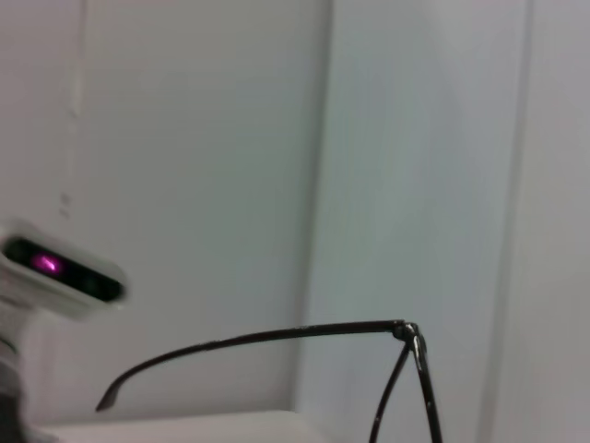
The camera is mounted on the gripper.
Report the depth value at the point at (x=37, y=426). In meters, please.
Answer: It's about 0.742 meters away.
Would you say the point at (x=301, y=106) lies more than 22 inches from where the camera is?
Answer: Yep
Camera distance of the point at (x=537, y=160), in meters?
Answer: About 0.547 meters.
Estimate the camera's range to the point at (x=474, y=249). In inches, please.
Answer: I'd say 23.7 inches.
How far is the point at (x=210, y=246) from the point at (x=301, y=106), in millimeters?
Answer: About 268 millimeters, straight-line.
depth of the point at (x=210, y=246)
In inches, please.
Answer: 33.4 inches.
